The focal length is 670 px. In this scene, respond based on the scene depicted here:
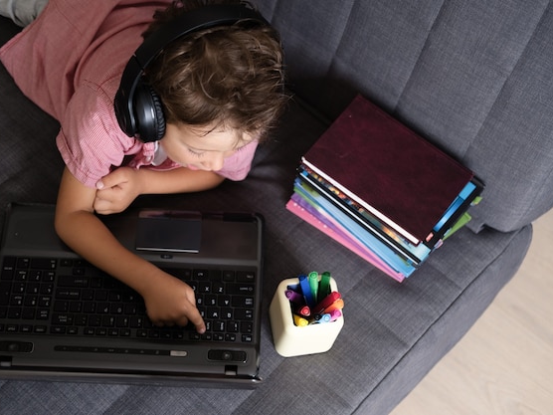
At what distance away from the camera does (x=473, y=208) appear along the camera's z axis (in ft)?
3.72

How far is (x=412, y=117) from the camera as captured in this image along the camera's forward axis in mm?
1118

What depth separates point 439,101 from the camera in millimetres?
1061

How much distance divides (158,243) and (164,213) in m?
0.06

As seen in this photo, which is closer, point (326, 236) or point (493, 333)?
point (326, 236)

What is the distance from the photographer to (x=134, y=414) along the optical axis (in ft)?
3.12

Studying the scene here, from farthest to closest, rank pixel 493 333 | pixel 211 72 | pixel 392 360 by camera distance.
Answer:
pixel 493 333
pixel 392 360
pixel 211 72

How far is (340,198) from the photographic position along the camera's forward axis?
1.07 m

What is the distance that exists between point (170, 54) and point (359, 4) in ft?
1.16

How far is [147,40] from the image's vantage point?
0.86m

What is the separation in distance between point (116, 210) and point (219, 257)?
0.19m

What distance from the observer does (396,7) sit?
40.5 inches

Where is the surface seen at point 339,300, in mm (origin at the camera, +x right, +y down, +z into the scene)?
(89, 130, 936)

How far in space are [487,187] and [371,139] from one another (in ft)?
0.68

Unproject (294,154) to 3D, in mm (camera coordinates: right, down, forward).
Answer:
(33, -96, 1211)

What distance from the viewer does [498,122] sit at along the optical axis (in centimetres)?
102

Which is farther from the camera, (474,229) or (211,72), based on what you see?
(474,229)

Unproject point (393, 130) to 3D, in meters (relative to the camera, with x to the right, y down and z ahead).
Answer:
(0.19, -0.13, 1.11)

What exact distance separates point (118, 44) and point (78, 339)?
48 centimetres

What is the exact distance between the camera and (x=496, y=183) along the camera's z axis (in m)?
1.08

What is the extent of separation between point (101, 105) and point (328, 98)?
0.42 meters

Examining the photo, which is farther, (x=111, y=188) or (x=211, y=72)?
(x=111, y=188)

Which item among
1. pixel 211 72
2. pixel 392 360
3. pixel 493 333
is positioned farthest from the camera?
pixel 493 333
